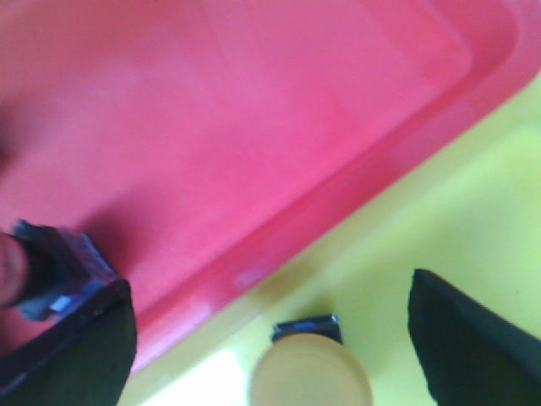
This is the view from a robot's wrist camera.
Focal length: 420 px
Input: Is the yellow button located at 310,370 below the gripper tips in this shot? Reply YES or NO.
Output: YES.
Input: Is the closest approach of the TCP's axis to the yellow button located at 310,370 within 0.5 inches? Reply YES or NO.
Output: NO.
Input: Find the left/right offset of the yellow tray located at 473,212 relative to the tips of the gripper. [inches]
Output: Right 3.7 inches.
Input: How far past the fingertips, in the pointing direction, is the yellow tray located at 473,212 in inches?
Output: About 3.4 inches.
